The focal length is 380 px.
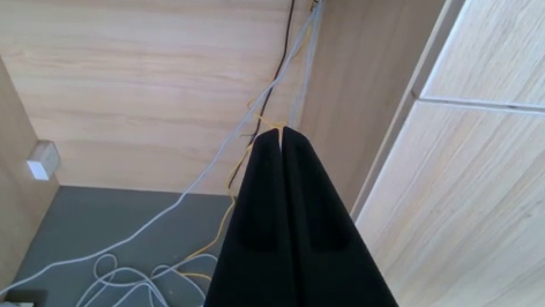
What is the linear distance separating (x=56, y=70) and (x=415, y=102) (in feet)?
2.853

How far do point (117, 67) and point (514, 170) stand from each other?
2.699 feet

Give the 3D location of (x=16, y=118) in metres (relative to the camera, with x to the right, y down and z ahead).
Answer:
(-0.657, -0.090, 0.978)

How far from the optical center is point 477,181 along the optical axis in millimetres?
459

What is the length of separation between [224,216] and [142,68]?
0.532 metres

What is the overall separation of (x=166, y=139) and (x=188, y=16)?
1.243 ft

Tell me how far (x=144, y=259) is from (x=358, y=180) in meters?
0.800

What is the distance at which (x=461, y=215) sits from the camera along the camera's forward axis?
0.507m

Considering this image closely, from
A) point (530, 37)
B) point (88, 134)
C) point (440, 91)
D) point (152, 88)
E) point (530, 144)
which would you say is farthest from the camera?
point (88, 134)

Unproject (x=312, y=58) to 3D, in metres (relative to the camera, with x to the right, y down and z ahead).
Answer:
(0.090, -0.211, 0.880)

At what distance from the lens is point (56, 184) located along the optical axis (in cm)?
119.4

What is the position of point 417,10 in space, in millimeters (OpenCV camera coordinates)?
(136, -133, 374)

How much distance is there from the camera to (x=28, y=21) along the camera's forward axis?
0.836m

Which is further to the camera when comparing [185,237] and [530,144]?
[185,237]

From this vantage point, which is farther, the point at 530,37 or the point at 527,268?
the point at 527,268

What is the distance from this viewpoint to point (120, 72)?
0.926m

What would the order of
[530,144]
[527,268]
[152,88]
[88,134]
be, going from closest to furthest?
[530,144], [527,268], [152,88], [88,134]

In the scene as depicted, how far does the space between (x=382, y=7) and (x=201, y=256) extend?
0.869 m

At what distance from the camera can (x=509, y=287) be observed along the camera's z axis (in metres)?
0.656

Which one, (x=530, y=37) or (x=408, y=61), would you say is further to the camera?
(x=408, y=61)

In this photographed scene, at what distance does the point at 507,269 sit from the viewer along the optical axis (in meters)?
0.609

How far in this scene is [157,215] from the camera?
3.900 ft

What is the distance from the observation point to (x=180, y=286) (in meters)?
1.059
